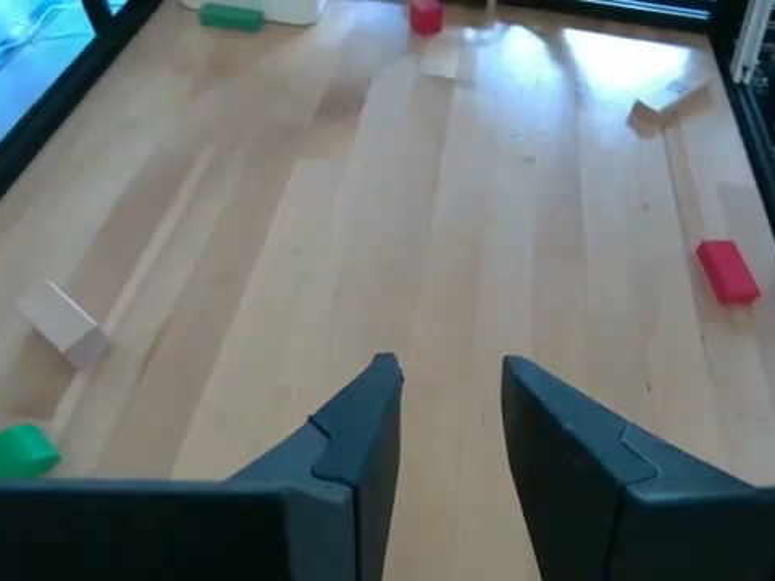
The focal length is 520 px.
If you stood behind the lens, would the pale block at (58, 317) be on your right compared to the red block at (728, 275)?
no
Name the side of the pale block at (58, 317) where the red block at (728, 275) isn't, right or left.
left
